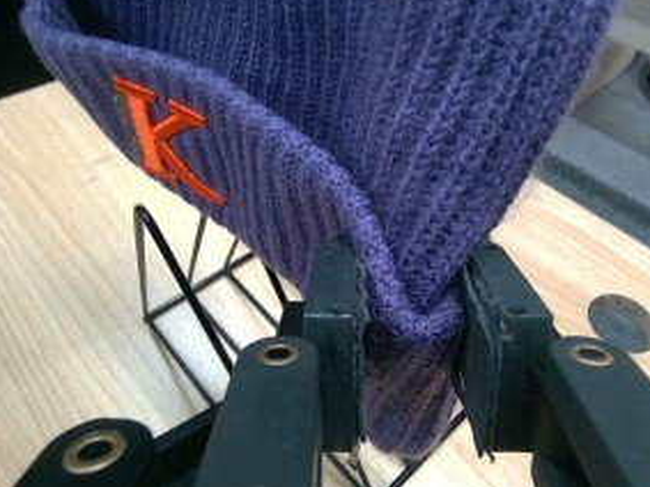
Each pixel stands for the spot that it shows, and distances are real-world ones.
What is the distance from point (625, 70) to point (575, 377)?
6.505 feet

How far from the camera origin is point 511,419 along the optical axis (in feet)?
0.244

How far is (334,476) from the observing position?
27.8cm

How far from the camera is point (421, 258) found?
89mm

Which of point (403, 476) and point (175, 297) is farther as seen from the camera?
point (175, 297)

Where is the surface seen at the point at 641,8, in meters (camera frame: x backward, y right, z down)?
(-1.094, 0.735, -0.547)

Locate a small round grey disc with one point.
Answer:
[621,320]

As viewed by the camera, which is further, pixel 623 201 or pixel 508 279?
pixel 623 201

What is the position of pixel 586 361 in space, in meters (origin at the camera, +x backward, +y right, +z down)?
(-0.065, 0.036, 0.016)

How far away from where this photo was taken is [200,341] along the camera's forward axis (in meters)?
0.337

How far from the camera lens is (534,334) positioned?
0.235 feet

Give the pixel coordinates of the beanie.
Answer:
(361, 81)

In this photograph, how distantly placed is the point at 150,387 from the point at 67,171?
231 mm

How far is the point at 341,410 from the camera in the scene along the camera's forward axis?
7.5 centimetres

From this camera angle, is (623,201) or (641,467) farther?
(623,201)

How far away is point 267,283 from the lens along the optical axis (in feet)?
1.201

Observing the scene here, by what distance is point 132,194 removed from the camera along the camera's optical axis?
1.410 feet
